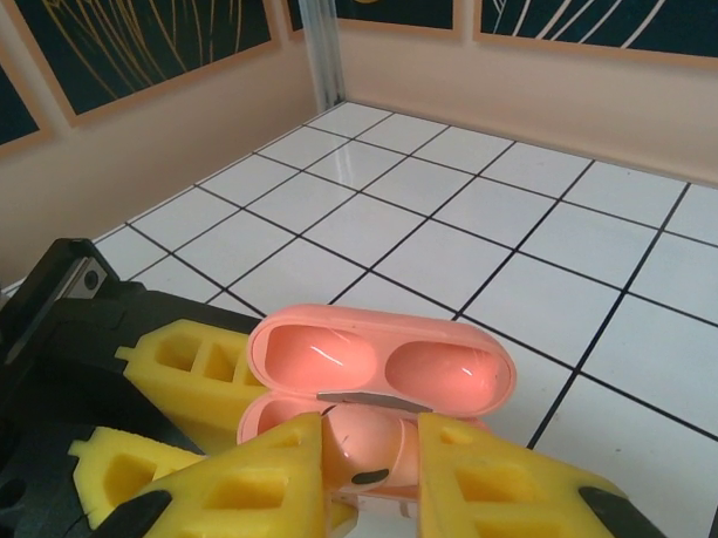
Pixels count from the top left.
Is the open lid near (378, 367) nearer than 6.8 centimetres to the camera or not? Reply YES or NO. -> NO.
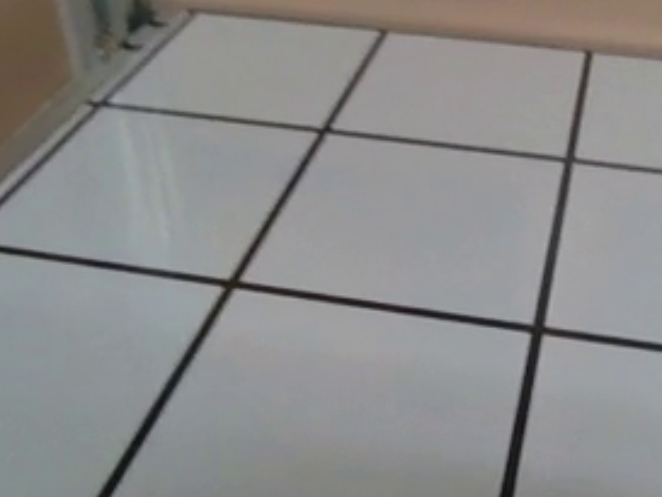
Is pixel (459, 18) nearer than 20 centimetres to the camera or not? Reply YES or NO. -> NO.
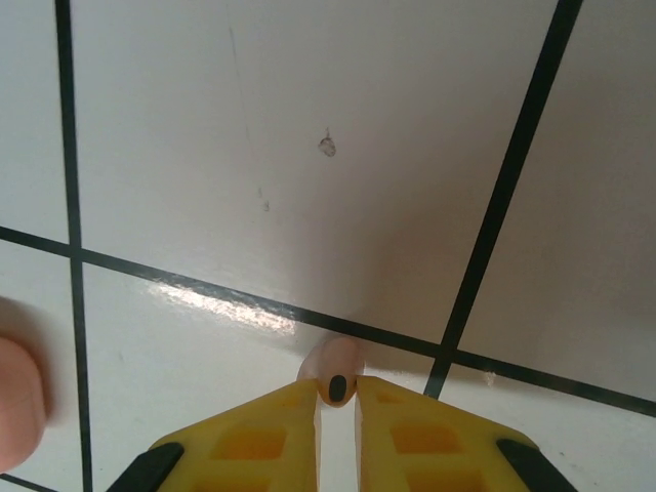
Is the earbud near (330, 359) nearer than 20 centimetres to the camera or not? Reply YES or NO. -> YES.
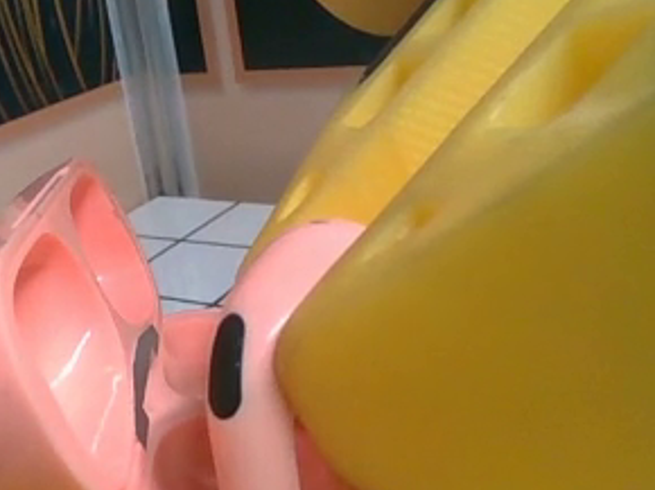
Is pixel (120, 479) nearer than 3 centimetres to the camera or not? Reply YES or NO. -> NO.
